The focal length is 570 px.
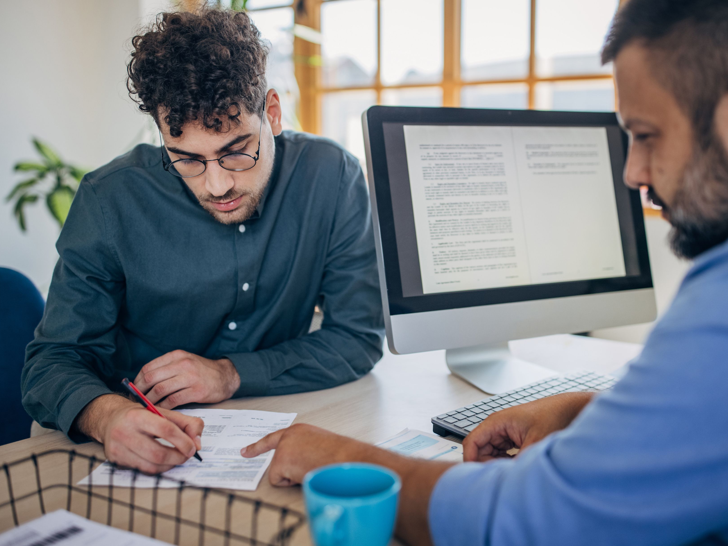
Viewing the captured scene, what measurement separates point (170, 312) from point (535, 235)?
769 mm

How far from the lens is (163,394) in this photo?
3.21 feet

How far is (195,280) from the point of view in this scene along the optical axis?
3.96 ft

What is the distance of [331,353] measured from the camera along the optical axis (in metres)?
1.15

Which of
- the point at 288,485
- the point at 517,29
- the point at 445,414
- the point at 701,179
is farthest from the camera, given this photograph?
the point at 517,29

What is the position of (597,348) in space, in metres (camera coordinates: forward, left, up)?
(1.37, -0.56, -0.18)

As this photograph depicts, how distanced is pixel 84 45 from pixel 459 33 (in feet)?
6.74

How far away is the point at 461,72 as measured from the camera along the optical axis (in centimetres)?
307

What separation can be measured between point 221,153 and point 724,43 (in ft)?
2.79

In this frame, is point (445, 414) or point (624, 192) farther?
point (624, 192)

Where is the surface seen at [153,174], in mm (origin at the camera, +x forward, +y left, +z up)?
(1230, 445, 208)

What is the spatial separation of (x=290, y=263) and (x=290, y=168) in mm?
217

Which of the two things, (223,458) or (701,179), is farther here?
(223,458)

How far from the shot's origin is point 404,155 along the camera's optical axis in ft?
3.34

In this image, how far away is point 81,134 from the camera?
3.25 meters

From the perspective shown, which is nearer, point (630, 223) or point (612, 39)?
point (612, 39)

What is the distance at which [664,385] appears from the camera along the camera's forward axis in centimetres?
42

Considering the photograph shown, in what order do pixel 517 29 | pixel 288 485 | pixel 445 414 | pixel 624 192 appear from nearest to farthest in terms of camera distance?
1. pixel 288 485
2. pixel 445 414
3. pixel 624 192
4. pixel 517 29

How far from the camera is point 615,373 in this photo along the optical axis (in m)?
1.11

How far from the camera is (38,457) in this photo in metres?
0.82

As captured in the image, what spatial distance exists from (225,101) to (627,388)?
34.5 inches

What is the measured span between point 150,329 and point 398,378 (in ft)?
1.80

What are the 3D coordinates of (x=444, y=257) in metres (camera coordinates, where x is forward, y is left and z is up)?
(1.02, -0.14, 0.03)
